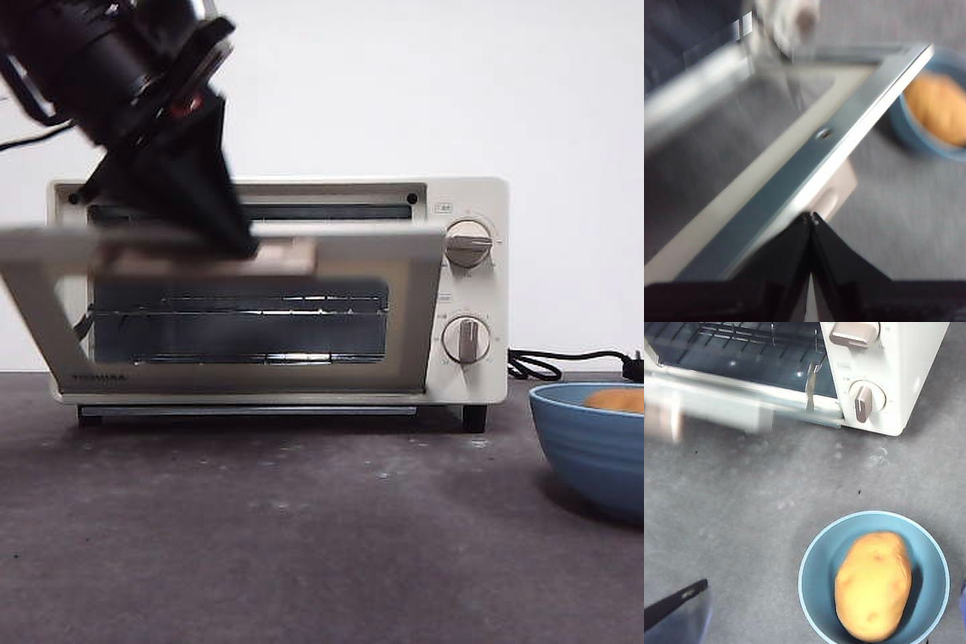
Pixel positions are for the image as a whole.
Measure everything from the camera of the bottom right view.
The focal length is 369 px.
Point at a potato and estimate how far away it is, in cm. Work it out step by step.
Location: (874, 586)
Edge pixels: (873, 532), (873, 641)
Size in pixels = 641 - 532 = 109 px
True size ≈ 9.1 cm
Distance = focal length · true size / size in pixels = 369 · 9.1 / 109 = 30.8 cm
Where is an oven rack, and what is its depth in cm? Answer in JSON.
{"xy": [756, 338], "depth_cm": 49.0}
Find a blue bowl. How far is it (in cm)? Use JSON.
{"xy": [817, 594], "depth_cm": 32.0}
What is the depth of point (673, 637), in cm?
9.0
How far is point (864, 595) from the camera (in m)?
0.29
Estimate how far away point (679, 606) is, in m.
0.10
